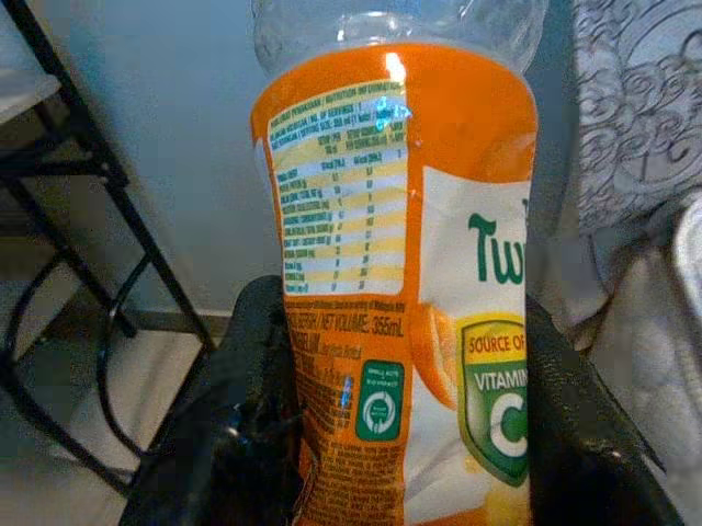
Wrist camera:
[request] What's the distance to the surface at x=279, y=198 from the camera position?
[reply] Roughly 7.0 centimetres
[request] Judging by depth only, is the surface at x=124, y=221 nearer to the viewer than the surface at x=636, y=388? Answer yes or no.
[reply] No
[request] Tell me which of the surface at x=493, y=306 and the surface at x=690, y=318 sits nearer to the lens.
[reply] The surface at x=493, y=306
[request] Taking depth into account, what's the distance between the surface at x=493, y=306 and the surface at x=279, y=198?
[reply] Roughly 3.6 centimetres
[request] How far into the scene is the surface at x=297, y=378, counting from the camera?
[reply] Roughly 6.9 centimetres
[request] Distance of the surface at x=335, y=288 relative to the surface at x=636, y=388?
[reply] Roughly 50.0 centimetres
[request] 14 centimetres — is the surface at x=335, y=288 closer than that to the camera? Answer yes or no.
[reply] Yes
